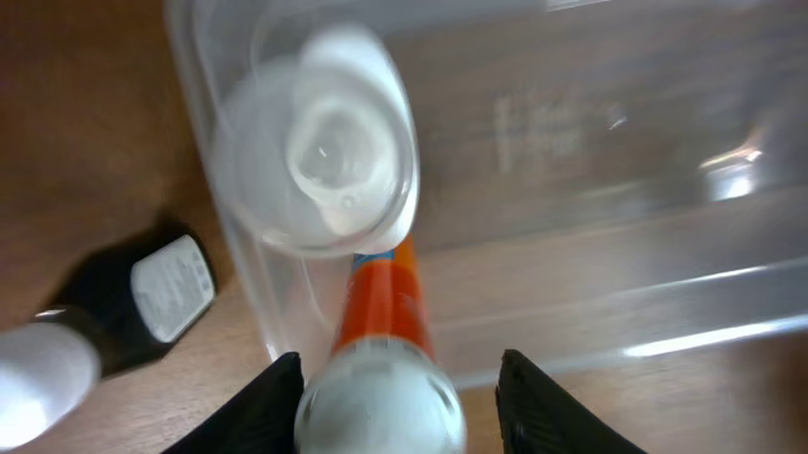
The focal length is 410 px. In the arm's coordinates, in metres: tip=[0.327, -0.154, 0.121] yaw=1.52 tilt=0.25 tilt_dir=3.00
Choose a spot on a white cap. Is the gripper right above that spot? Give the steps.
White cap: pixel (48, 357)
Spot straight below the gripper: (401, 372)
Gap right in the picture ≈ -0.102 m
Gap up in the picture ≈ -0.010 m (measured in the arm's xy plane; from this camera angle, the point appears above the landing spot)
Picture right, in the arm's axes = (cos(yaw), sin(yaw)) = (cos(1.52), sin(1.52)) = (0.051, 0.999)
Picture up, in the arm's axes = (-sin(yaw), cos(yaw)) = (-0.999, 0.051)
Move = gap right * picture right + gap up * picture up = -0.102 * (0.051, 0.999) + (-0.010) * (-0.999, 0.051) = (0.005, -0.102) m
Goal = tip + move = (0.327, -0.154) + (0.005, -0.102) = (0.332, -0.256) m
Distance to move = sqrt(0.005^2 + (-0.102)^2) = 0.102 m
Lined up (within 0.02 m)? 0.102 >= 0.02, so no
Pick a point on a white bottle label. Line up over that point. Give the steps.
White bottle label: pixel (172, 279)
Spot straight below the gripper: (401, 372)
Gap right in the picture ≈ -0.099 m
Gap up in the picture ≈ -0.007 m (measured in the arm's xy plane; from this camera angle, the point appears above the landing spot)
Picture right, in the arm's axes = (cos(yaw), sin(yaw)) = (cos(1.52), sin(1.52)) = (0.051, 0.999)
Picture up, in the arm's axes = (-sin(yaw), cos(yaw)) = (-0.999, 0.051)
Move = gap right * picture right + gap up * picture up = -0.099 * (0.051, 0.999) + (-0.007) * (-0.999, 0.051) = (0.002, -0.099) m
Goal = tip + move = (0.327, -0.154) + (0.002, -0.099) = (0.329, -0.253) m
Distance to move = sqrt(0.002^2 + (-0.099)^2) = 0.099 m
Lined up already (within 0.02 m)? 0.099 >= 0.02, so no
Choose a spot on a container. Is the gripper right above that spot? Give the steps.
Container: pixel (610, 228)
Spot straight below the gripper: (401, 372)
Gap right in the picture ≈ 0.114 m
Gap up in the picture ≈ 0.007 m
Picture right, in the arm's axes = (cos(yaw), sin(yaw)) = (cos(1.52), sin(1.52)) = (0.051, 0.999)
Picture up, in the arm's axes = (-sin(yaw), cos(yaw)) = (-0.999, 0.051)
Move = gap right * picture right + gap up * picture up = 0.114 * (0.051, 0.999) + 0.007 * (-0.999, 0.051) = (-0.001, 0.114) m
Goal = tip + move = (0.327, -0.154) + (-0.001, 0.114) = (0.326, -0.040) m
Distance to move = sqrt((-0.001)^2 + 0.114^2) = 0.114 m
Lined up (within 0.02 m)? 0.114 >= 0.02, so no
